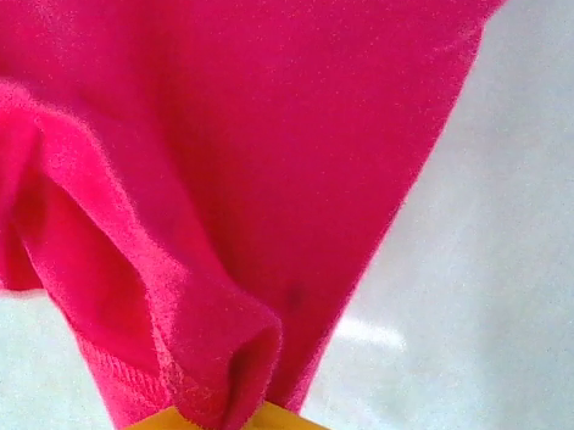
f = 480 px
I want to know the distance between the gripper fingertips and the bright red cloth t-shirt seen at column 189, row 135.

approx 0.094 m

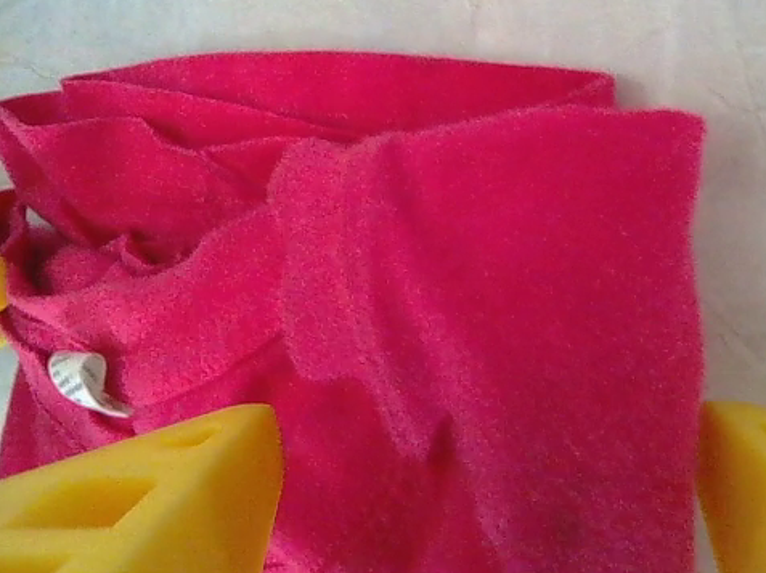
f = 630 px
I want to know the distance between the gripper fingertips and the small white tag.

approx 0.097 m

